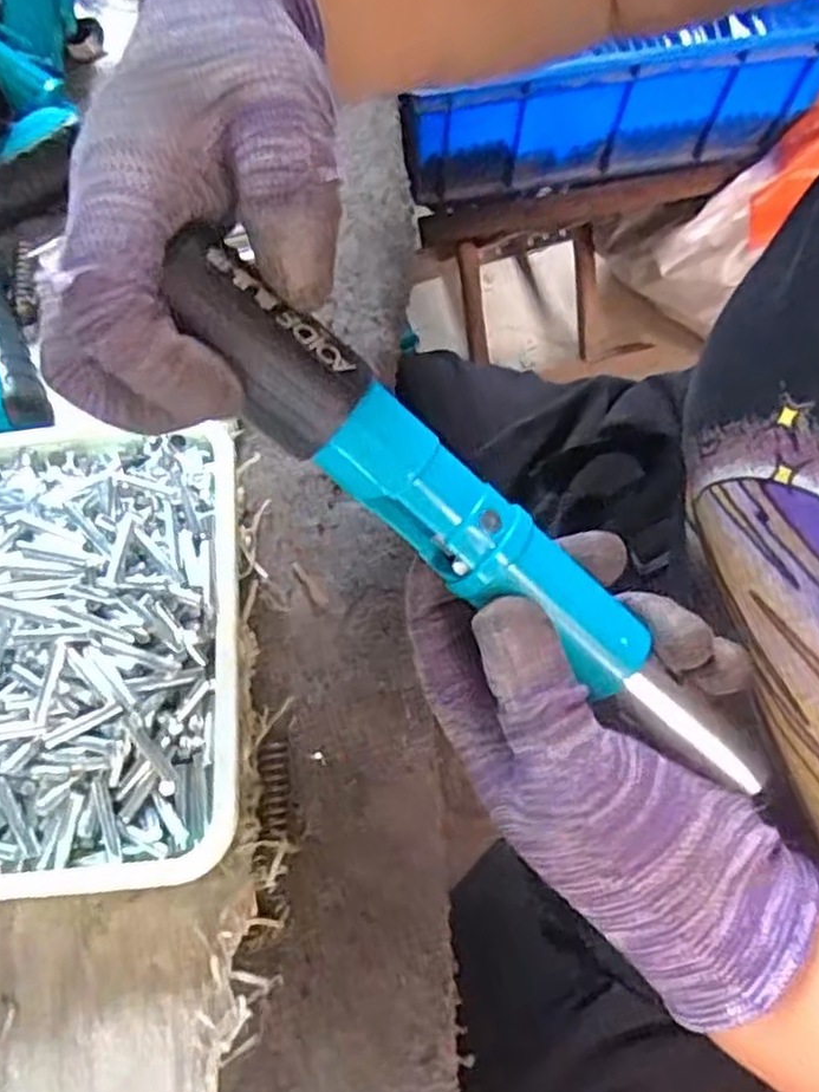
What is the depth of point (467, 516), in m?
0.223
